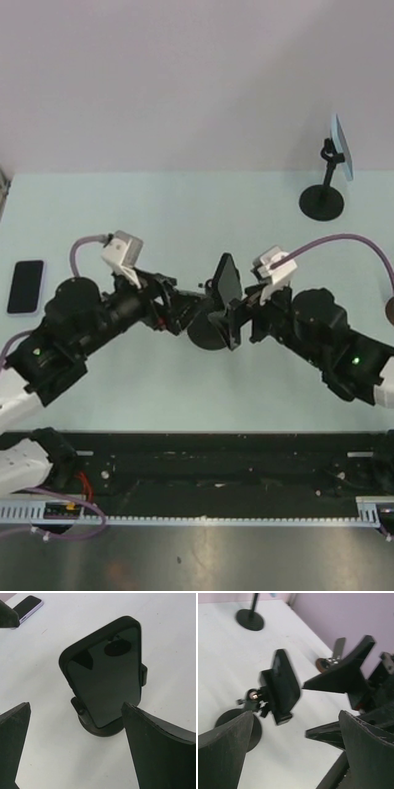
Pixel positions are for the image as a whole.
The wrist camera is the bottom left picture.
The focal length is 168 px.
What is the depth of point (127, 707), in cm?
13.6
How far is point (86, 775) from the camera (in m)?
0.323
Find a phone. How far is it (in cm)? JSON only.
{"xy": [107, 680], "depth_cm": 19.2}
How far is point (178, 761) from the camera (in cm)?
6.7
